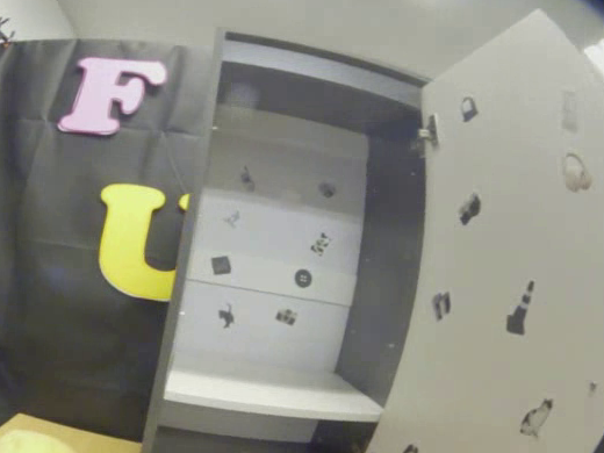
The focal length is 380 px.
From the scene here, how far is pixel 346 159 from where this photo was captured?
2.922ft

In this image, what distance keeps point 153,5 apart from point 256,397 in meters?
2.81

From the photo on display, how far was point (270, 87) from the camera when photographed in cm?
66.2

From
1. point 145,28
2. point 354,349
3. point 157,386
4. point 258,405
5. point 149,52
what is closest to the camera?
point 157,386

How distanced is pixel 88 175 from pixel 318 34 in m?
2.20

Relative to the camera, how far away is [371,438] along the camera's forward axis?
522 mm

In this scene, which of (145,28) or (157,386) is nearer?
(157,386)

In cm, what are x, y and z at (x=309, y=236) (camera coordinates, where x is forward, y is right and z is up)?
(82.9, 1.7, -2.4)

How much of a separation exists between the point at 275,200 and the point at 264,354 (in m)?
0.38

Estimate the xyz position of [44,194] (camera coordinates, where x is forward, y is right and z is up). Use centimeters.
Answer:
(80.2, -65.8, 12.1)

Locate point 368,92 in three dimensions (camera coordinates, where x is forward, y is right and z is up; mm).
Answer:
(602, 134, 258)

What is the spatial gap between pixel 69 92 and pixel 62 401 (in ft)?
3.41

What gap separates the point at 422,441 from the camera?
1.322ft

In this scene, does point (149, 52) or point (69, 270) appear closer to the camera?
point (69, 270)

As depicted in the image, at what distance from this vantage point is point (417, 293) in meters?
0.56

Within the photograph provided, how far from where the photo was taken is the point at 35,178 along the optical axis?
0.80m

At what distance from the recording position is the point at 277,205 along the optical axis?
0.82 meters

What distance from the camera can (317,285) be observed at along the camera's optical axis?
813 millimetres

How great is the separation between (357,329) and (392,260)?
18.3 centimetres

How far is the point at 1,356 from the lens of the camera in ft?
2.18

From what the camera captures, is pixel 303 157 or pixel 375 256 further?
pixel 303 157

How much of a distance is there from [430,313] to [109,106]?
1.00 m

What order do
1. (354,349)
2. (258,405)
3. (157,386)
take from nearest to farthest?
(157,386) < (258,405) < (354,349)
